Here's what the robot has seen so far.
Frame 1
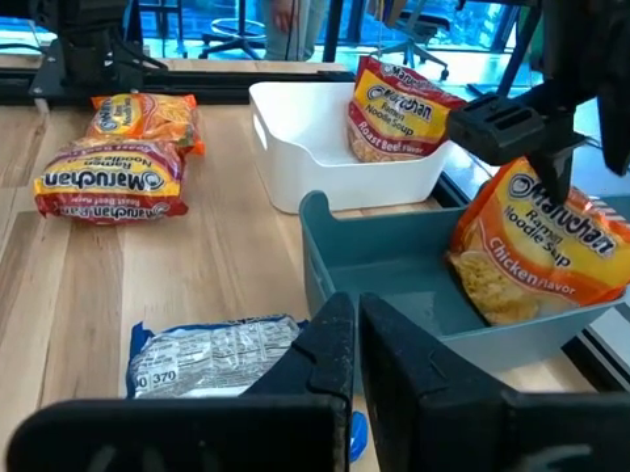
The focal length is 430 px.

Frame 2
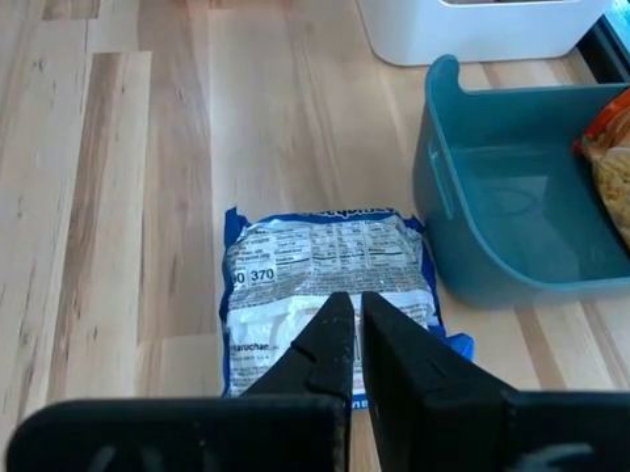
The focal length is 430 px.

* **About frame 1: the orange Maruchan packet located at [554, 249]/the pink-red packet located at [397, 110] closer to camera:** The orange Maruchan packet.
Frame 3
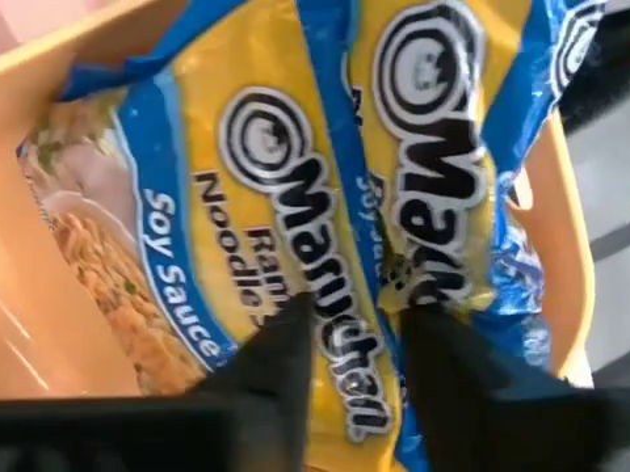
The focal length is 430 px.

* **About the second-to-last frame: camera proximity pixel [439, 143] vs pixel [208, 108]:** Pixel [439, 143].
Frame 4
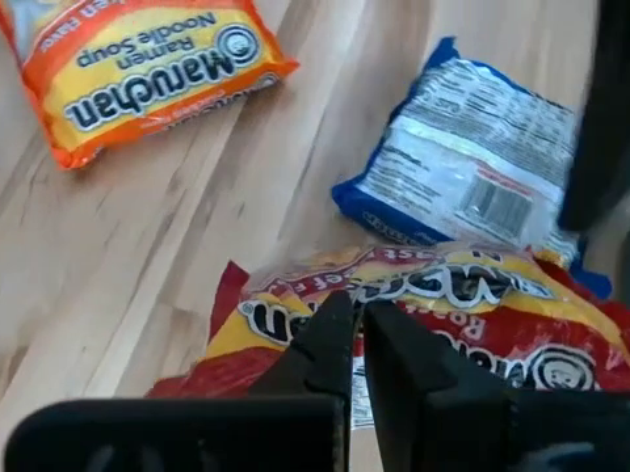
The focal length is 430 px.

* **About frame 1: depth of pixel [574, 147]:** 266mm.
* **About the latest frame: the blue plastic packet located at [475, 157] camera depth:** 204mm.
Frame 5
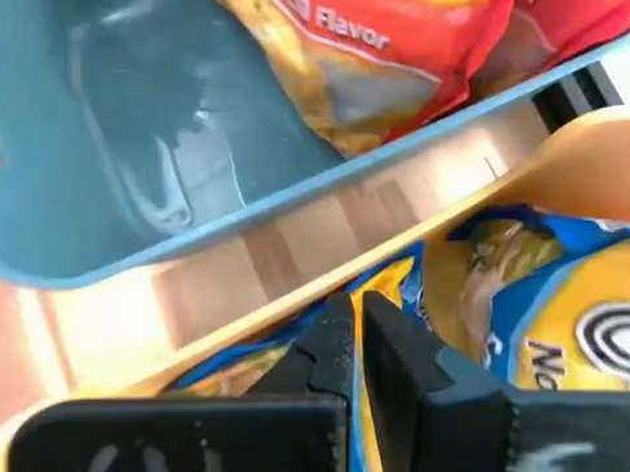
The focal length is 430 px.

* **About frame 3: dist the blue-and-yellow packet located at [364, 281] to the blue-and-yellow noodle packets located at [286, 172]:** 30mm.
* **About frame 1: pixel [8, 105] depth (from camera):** 515mm.
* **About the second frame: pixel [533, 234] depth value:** 278mm.
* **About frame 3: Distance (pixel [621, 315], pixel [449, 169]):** 1444mm.
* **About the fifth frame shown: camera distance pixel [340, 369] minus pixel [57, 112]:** -107mm.
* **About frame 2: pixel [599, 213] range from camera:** 288mm.
